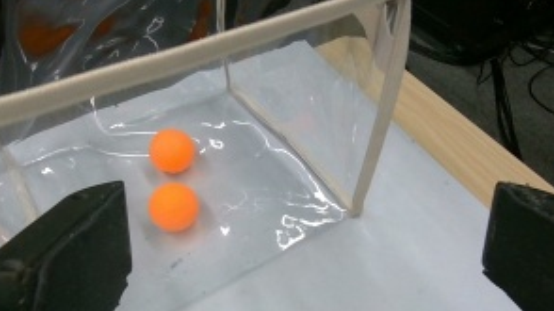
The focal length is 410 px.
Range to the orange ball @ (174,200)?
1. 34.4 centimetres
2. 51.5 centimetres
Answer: 1. 34.4 centimetres
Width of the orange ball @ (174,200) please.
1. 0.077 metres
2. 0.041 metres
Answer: 2. 0.041 metres
